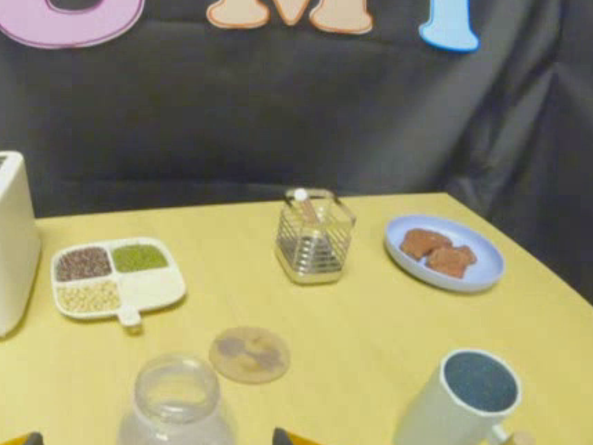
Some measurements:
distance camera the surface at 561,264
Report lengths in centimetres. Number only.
115.3
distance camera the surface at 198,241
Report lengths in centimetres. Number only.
61.3
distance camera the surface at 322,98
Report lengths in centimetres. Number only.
86.0
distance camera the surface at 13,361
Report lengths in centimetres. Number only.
35.3
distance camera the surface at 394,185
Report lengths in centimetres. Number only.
102.1
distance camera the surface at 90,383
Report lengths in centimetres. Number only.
35.4
